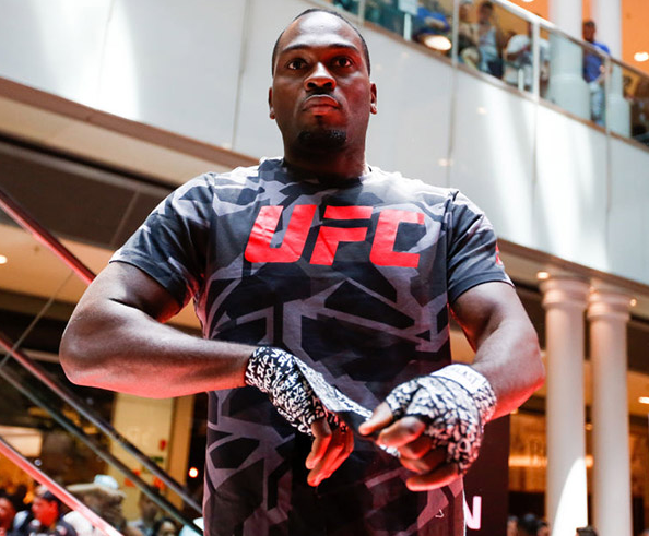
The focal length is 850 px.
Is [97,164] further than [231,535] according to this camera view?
Yes

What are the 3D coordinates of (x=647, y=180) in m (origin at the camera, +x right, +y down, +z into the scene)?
(3.91, -1.06, 10.25)

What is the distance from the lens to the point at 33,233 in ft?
11.7

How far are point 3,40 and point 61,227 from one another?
163cm

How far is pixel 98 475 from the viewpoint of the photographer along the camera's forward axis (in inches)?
144

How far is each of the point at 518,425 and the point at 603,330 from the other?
16.3ft

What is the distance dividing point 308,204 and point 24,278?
2738mm

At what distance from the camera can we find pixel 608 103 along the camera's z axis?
9.79m

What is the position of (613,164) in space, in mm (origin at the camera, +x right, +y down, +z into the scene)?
(3342, -1200, 9779)

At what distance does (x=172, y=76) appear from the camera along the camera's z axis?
6.55 meters

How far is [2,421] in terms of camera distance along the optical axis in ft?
11.9

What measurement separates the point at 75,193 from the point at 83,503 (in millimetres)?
3978

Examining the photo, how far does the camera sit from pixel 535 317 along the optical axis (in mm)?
10089

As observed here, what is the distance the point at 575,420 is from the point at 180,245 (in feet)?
29.0

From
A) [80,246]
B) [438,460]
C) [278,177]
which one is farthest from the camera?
[80,246]

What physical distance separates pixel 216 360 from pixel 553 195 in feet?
27.9

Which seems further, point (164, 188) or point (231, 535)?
point (164, 188)

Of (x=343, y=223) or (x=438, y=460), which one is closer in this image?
(x=438, y=460)

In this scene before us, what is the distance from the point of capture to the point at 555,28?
907cm

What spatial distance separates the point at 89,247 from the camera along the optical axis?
6.88 metres

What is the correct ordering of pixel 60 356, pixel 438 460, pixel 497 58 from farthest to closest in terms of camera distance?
pixel 497 58 → pixel 60 356 → pixel 438 460

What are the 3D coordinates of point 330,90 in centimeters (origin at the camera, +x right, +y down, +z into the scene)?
(1, -25, 119)

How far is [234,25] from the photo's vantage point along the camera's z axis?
7020mm
